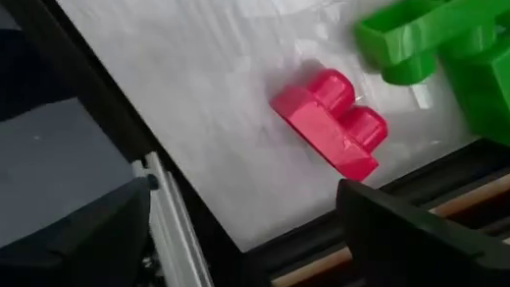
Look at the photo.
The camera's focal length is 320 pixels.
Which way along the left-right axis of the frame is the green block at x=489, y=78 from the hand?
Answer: right
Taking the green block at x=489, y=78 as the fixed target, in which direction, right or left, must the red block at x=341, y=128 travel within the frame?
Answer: right
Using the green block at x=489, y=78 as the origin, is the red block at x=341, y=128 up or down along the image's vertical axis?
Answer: down
